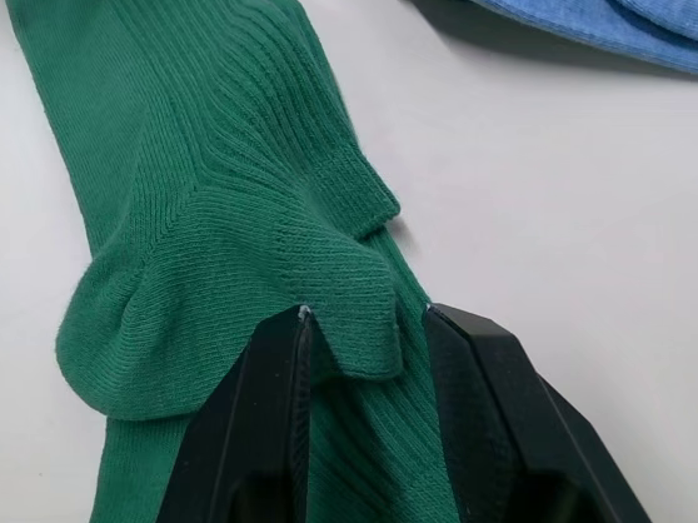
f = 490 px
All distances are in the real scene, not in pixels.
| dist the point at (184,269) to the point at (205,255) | 0.6 centimeters |
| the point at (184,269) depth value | 10.8 centimeters |
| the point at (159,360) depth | 10.4 centimeters |
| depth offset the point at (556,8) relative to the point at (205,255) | 4.7 centimeters |
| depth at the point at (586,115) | 15.4 centimeters |
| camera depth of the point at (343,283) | 10.0 centimeters |
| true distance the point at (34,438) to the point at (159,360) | 4.4 centimeters |
